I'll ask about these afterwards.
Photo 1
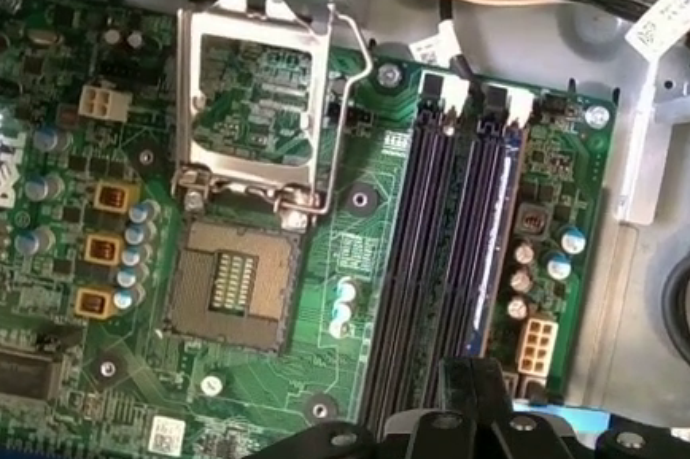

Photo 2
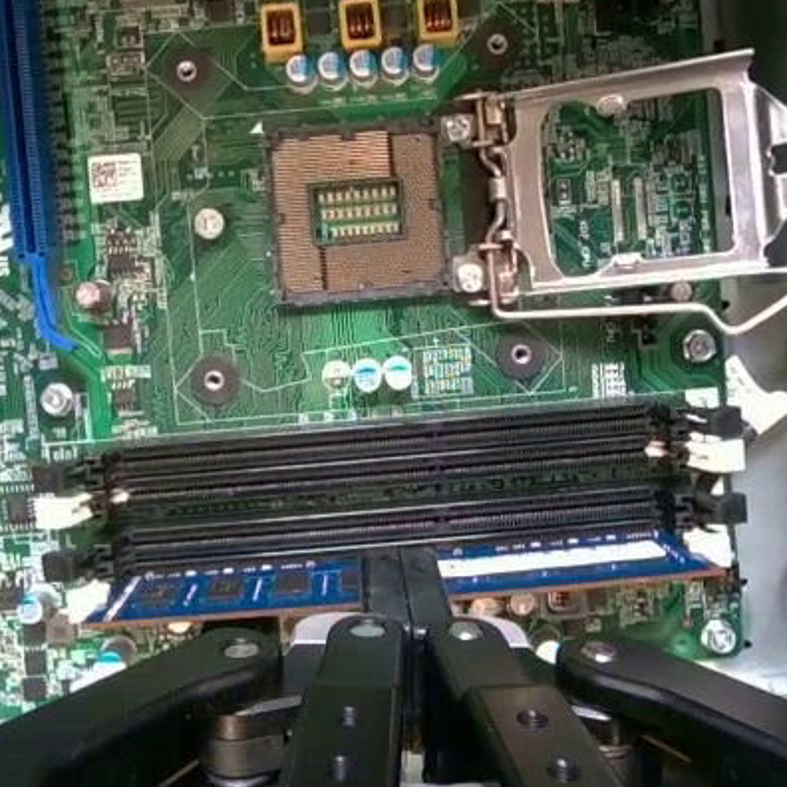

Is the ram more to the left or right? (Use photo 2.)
left

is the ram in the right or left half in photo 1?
right

